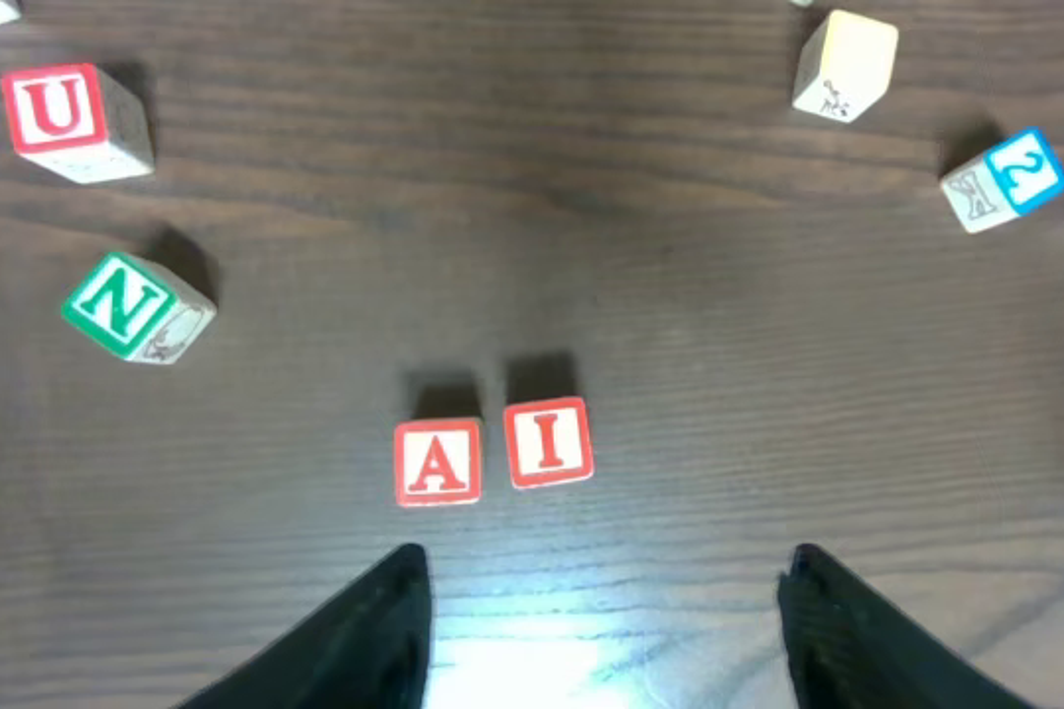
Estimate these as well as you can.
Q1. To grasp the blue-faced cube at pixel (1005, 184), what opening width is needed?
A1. Approx. 3.0cm.

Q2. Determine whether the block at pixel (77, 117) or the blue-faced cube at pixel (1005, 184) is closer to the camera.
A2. The block.

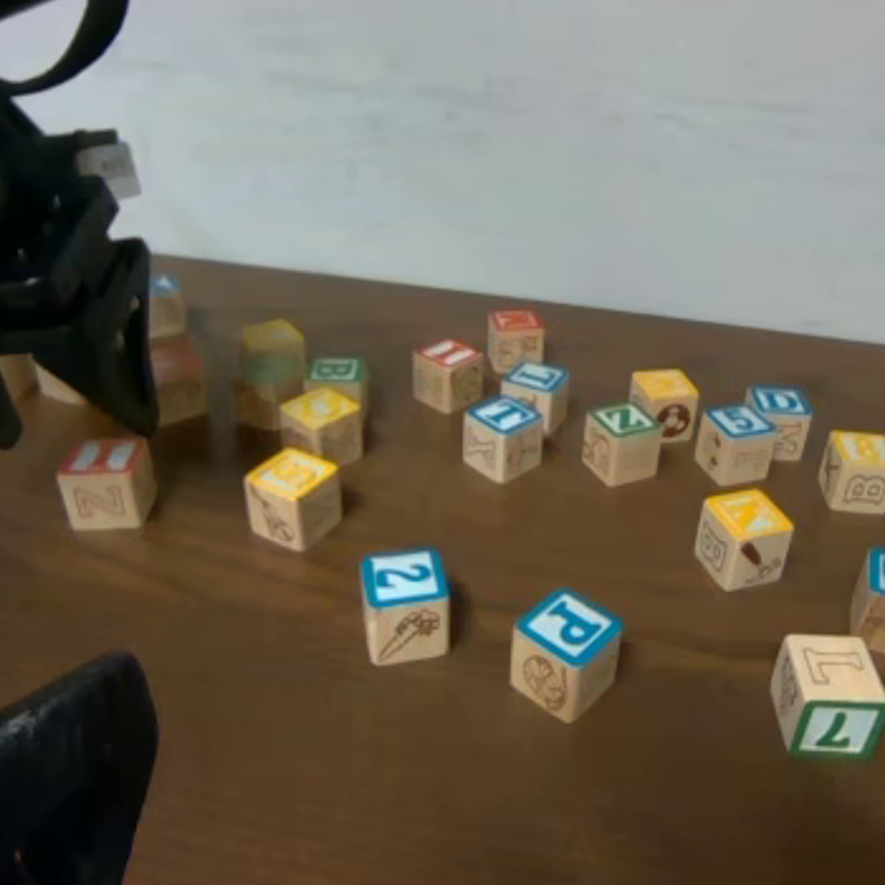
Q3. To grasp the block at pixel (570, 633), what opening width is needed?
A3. Approx. 4.0cm.

